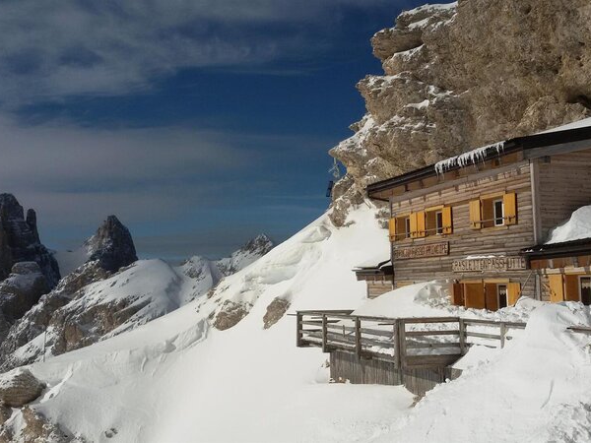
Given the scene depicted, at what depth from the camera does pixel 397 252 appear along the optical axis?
28.9 metres

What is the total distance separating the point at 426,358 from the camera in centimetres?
1776

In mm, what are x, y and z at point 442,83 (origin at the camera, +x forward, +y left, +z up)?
(43685, -9809, 9226)

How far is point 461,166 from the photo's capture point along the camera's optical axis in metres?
24.1

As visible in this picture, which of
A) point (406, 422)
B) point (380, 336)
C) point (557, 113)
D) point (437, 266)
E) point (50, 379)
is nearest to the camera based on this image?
point (406, 422)

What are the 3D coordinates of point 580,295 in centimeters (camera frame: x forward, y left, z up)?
(1997, -861, -225)

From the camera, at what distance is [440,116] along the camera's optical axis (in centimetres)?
4201

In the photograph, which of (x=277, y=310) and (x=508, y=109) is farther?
(x=277, y=310)

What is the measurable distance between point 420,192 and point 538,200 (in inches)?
257

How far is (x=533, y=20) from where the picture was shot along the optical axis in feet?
118

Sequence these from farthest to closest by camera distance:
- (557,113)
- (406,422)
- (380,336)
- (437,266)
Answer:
(557,113) > (437,266) > (380,336) > (406,422)

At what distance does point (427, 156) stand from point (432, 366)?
26552 mm

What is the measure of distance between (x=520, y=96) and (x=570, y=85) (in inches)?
137

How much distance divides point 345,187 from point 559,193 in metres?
34.8

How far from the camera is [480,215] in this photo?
23.5m

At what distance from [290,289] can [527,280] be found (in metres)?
27.6

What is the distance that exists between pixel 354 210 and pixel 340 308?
14.5 m

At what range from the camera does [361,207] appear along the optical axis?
172ft

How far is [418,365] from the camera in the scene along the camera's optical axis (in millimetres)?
17780

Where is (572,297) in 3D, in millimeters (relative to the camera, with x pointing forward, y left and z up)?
(20005, -8395, -2314)

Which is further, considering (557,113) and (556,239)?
(557,113)

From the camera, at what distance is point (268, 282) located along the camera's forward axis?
5324 centimetres

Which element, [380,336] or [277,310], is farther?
[277,310]
